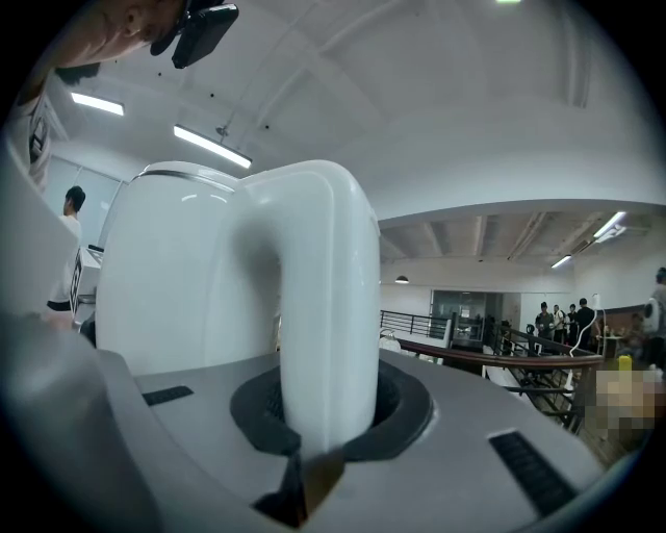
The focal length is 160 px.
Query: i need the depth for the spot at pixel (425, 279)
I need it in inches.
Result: Approximately 240.1 in
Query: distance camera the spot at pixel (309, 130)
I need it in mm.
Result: Approximately 2130 mm
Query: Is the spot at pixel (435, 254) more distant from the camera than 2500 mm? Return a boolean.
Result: True
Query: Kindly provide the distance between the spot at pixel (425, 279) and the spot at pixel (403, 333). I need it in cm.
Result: Approximately 254.1 cm
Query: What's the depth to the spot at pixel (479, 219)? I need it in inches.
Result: Approximately 122.5 in
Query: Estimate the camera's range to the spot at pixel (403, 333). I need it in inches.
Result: Approximately 247.3 in
